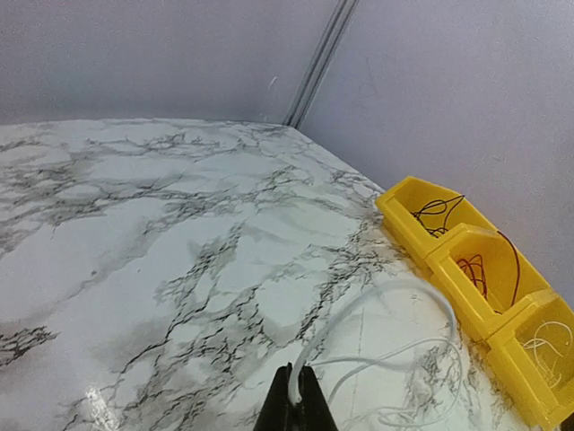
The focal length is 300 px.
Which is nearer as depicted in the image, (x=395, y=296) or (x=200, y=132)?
(x=395, y=296)

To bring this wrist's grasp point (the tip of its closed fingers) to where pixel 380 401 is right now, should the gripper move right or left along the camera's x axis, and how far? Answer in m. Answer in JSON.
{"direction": "right", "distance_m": 0.061}

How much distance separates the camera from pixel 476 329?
25.9 cm

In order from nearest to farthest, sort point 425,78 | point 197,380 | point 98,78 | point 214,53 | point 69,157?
point 197,380, point 69,157, point 98,78, point 214,53, point 425,78

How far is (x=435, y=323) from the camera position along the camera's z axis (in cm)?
28.1

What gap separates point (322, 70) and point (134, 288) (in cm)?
64.4

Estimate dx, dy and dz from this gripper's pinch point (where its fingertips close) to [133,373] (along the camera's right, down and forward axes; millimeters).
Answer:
(-89, 31, 45)

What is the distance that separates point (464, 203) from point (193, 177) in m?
0.42

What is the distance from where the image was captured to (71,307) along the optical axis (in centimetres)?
14.8

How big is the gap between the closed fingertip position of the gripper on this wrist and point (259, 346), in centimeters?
10.3

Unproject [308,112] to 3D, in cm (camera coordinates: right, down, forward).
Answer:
(3.7, -26.7, 71.1)

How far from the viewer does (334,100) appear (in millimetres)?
660

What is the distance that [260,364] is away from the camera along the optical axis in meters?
0.18

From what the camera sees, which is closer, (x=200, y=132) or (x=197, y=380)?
(x=197, y=380)

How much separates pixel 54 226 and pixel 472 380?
15.39 inches

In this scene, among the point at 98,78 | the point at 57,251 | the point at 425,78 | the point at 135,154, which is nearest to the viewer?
the point at 57,251

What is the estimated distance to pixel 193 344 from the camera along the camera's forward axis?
0.559 feet

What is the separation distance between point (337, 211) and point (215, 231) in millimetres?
188

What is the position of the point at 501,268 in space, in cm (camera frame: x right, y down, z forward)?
(30.9, 7.0, 37.2)

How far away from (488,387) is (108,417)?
31.5 cm

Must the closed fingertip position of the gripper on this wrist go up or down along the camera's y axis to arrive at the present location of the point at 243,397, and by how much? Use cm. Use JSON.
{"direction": "down", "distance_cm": 4.9}

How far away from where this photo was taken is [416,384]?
206mm

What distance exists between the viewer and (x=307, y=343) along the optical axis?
206 mm

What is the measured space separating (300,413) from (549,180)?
58.3 cm

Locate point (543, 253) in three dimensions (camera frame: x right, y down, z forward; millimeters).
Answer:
(466, 59, 427)

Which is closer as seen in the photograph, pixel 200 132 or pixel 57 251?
pixel 57 251

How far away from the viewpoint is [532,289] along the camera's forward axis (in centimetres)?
32.9
